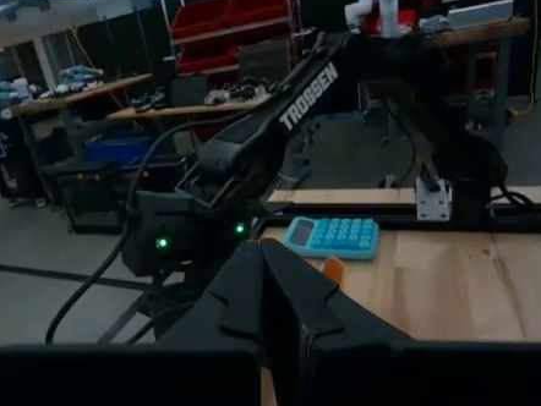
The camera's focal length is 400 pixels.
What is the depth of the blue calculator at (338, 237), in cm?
67.1
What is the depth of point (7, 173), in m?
3.789
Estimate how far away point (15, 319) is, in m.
2.177
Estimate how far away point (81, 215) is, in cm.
305.7
